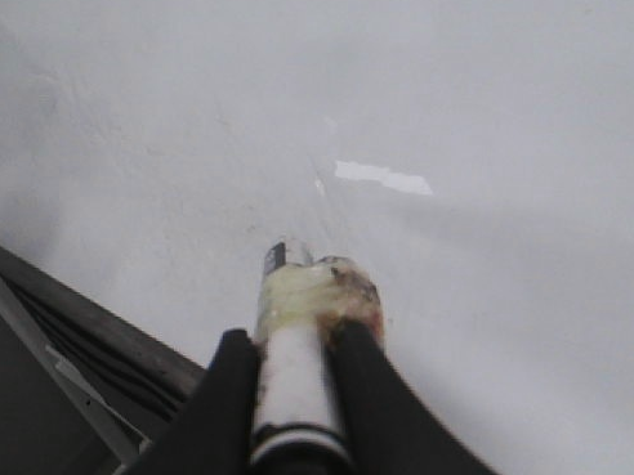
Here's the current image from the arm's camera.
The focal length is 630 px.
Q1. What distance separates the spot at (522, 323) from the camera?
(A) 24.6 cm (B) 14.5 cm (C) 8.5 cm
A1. (A)

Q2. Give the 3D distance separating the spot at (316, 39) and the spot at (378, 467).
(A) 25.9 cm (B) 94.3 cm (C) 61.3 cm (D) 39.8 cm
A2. (A)

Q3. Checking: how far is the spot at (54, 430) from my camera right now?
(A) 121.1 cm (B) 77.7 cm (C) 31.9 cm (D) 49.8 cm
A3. (A)

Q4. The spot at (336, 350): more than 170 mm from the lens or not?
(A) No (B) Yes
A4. (A)

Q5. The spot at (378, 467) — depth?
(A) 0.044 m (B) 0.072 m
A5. (B)

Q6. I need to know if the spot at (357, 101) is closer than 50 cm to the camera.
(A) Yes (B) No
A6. (A)

